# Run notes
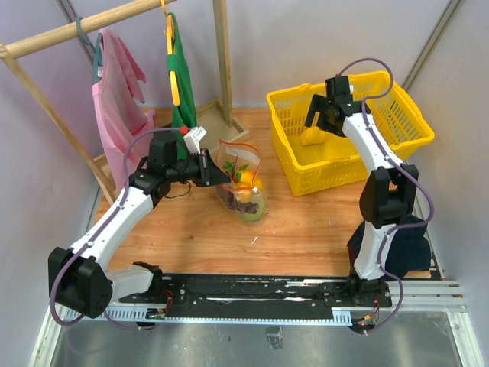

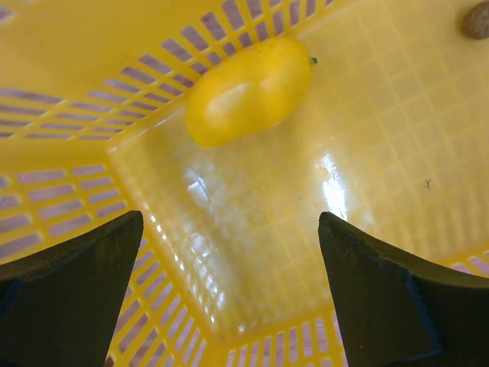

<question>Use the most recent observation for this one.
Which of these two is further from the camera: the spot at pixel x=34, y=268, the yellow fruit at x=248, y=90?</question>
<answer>The yellow fruit at x=248, y=90.</answer>
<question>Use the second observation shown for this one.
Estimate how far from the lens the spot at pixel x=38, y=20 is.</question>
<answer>12.5 cm.</answer>
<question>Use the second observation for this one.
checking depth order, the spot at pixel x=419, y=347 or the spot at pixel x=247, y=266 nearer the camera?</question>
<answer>The spot at pixel x=419, y=347.</answer>
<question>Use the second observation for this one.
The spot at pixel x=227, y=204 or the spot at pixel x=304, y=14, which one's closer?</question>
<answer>The spot at pixel x=304, y=14.</answer>
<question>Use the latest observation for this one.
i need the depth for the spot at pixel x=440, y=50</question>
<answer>25.2 cm.</answer>
